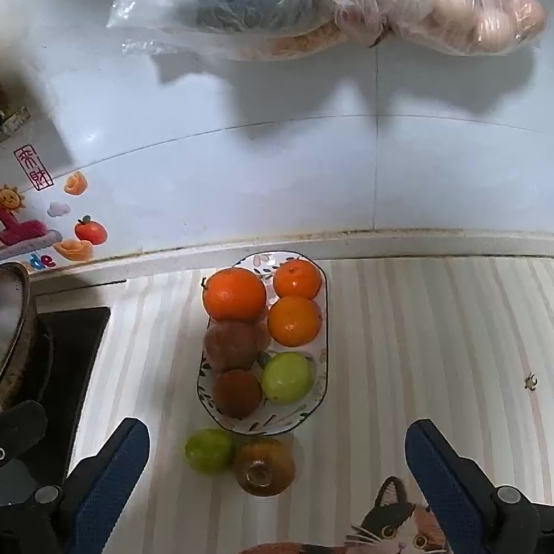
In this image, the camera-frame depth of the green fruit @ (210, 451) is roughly 0.35 meters.
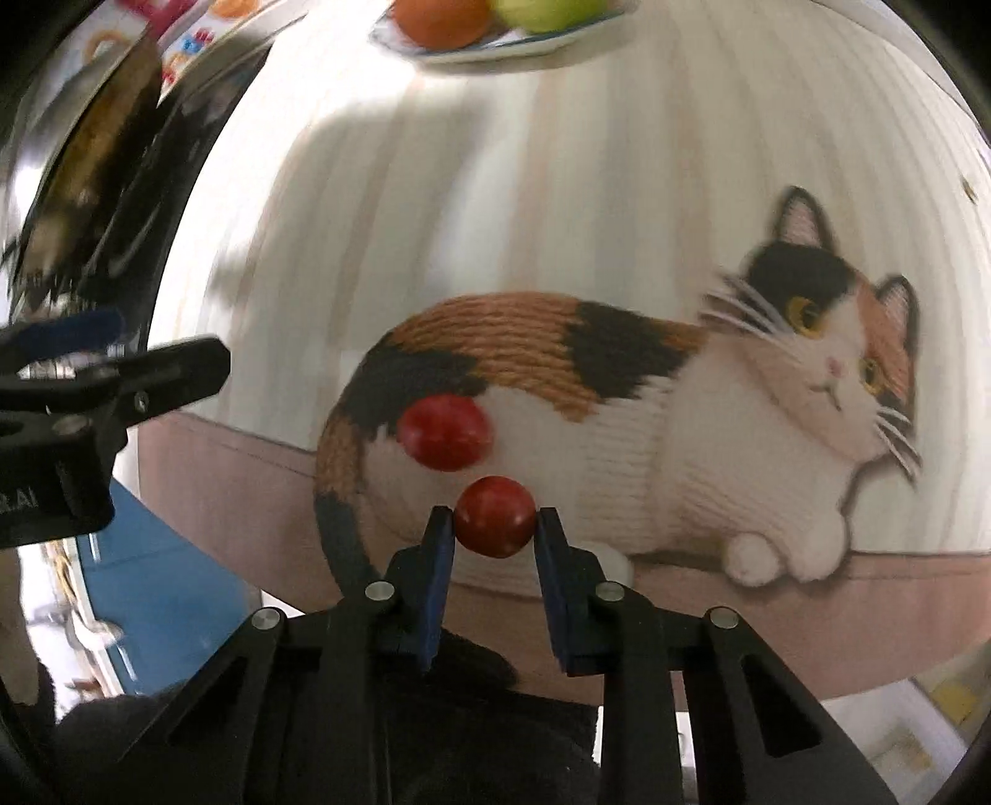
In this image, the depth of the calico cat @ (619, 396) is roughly 0.13 meters.
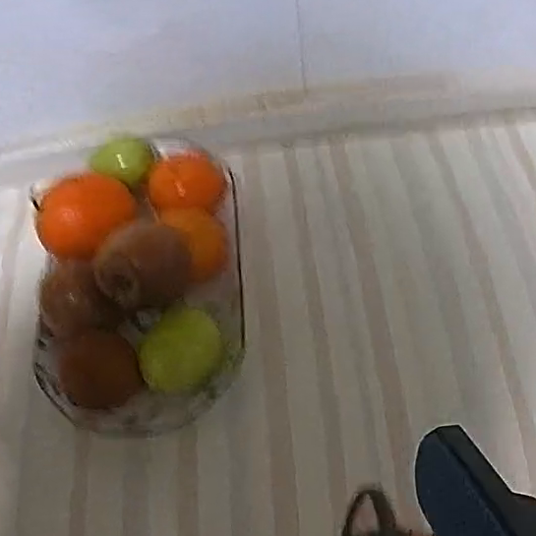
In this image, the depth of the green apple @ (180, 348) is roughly 0.40 meters.
